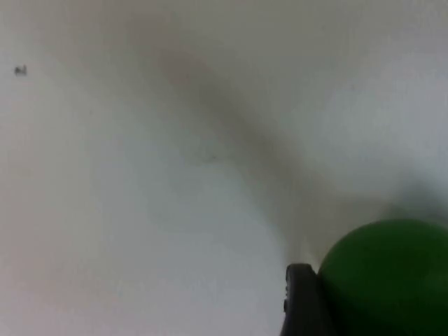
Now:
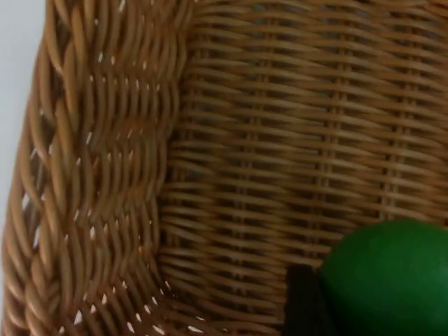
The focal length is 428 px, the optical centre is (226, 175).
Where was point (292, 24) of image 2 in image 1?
out of view
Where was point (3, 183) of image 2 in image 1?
out of view
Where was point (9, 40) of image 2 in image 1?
out of view
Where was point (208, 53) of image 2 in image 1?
out of view
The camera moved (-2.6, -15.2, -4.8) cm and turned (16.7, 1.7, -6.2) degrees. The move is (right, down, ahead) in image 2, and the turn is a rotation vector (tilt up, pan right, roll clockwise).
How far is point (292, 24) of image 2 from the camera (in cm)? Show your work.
Same point in image 1: out of view, so can't triangulate
Estimated depth ≈ 17.4 cm
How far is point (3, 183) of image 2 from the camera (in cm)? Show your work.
Same point in image 1: out of view, so can't triangulate
Estimated depth ≈ 19.0 cm
